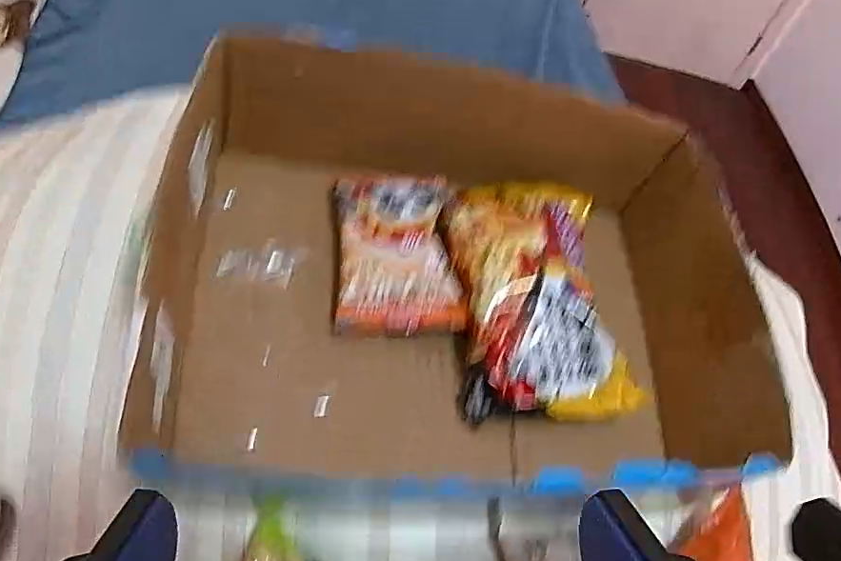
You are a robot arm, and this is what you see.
(1) To crop this photo so the orange panda snack packet at (391, 269) is cut out but the yellow noodle packet at (534, 307) stays in, which side should be trimmed: left or right?
Solution: left
(2) Which piece, left or right, would the yellow noodle packet at (534, 307) land in if the picture were sliced top to bottom at a point between the orange panda snack packet at (391, 269) and the yellow noodle packet at (534, 307)?
Solution: right
